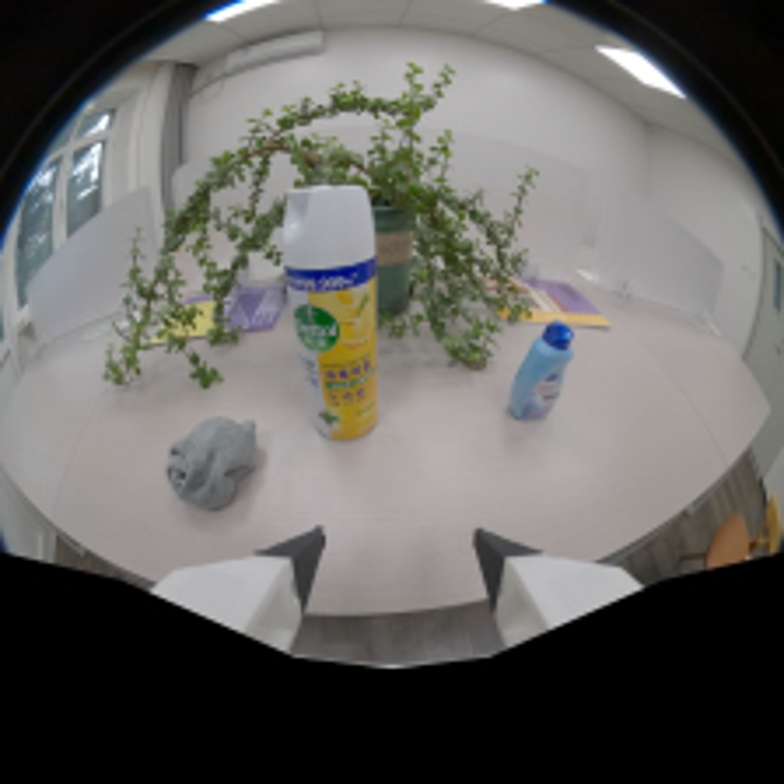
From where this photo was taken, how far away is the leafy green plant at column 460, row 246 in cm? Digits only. 40.0
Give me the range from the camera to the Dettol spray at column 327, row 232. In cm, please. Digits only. 15.9
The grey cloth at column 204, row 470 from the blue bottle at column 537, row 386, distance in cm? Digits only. 30.2
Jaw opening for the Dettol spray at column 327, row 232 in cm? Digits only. 5.6
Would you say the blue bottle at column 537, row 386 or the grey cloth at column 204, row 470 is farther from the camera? blue bottle
